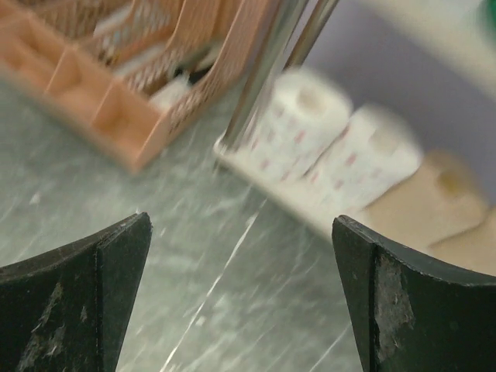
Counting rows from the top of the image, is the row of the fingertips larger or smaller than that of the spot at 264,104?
Larger
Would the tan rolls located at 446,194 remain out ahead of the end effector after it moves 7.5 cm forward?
Yep
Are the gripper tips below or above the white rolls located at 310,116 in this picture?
Below
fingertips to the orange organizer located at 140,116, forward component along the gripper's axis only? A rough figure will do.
28 cm
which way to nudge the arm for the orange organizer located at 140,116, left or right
Left
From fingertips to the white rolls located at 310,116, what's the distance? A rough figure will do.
24 cm
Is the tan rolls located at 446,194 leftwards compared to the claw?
Nope
